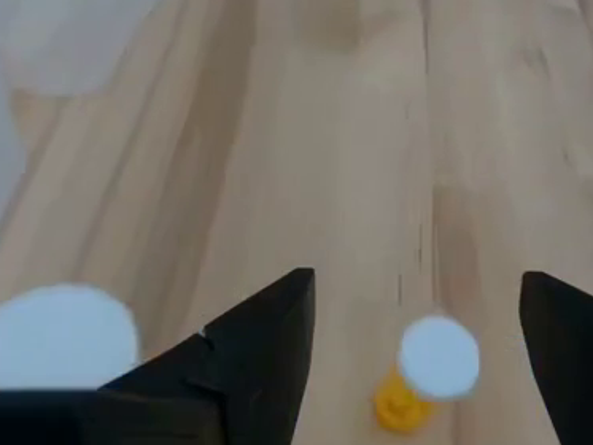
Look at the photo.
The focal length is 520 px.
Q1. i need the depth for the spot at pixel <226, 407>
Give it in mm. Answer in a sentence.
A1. The camera sees the spot at pixel <226, 407> at a depth of 62 millimeters.

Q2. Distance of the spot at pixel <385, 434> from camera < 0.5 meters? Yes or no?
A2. Yes.

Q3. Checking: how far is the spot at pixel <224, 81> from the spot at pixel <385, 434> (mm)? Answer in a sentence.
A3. A string stretched from the spot at pixel <224, 81> to the spot at pixel <385, 434> would measure 214 millimeters.

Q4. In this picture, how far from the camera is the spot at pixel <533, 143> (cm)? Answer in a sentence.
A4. The spot at pixel <533, 143> is at a depth of 30.4 centimeters.

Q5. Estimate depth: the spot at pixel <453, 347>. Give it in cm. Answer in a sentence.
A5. In camera coordinates, the spot at pixel <453, 347> has a depth of 16.3 centimeters.

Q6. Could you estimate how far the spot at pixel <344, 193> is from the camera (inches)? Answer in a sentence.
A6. Relative to the camera, the spot at pixel <344, 193> sits at a depth of 10.8 inches.

